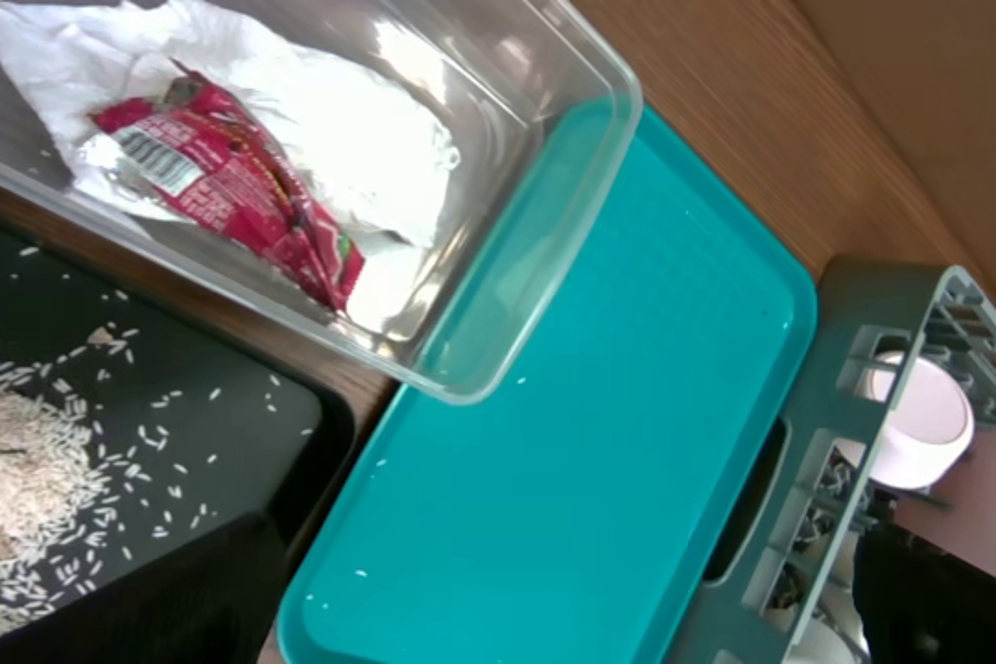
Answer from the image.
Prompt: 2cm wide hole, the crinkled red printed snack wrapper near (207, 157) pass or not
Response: no

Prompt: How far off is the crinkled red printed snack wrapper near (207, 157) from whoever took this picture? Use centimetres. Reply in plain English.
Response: Close to 24.8cm.

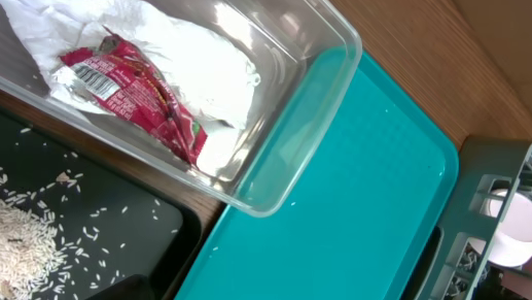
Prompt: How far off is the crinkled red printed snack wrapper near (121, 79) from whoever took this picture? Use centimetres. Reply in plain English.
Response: Close to 25.2cm.

